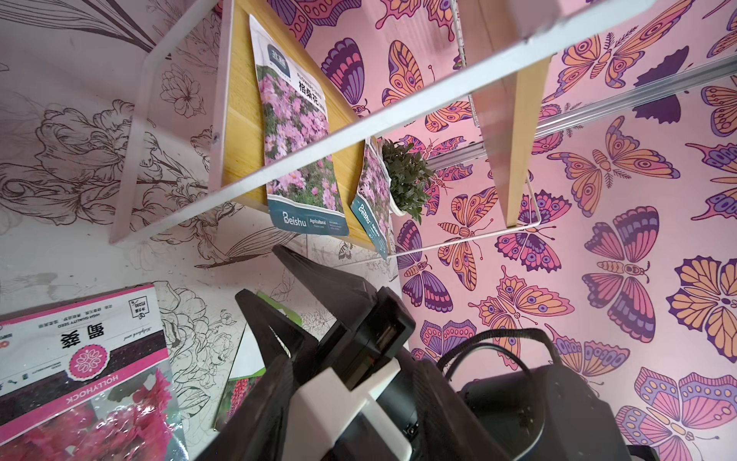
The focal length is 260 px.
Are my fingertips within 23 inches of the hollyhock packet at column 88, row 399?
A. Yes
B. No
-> A. Yes
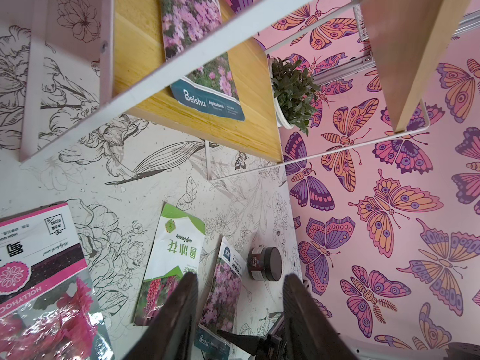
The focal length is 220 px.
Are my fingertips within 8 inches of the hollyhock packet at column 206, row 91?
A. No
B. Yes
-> B. Yes
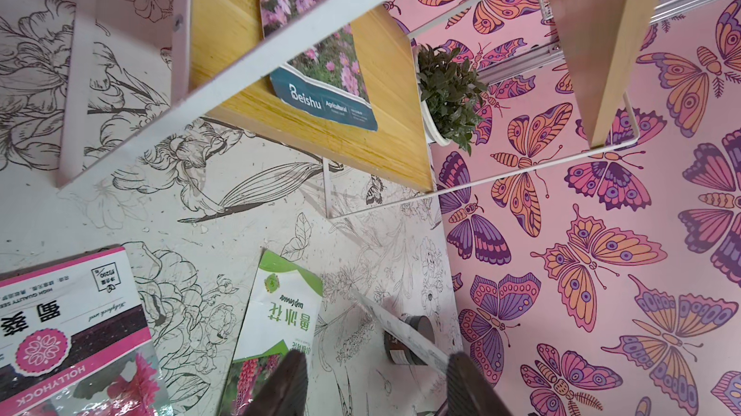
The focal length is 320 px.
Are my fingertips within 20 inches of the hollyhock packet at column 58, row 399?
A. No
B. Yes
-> B. Yes
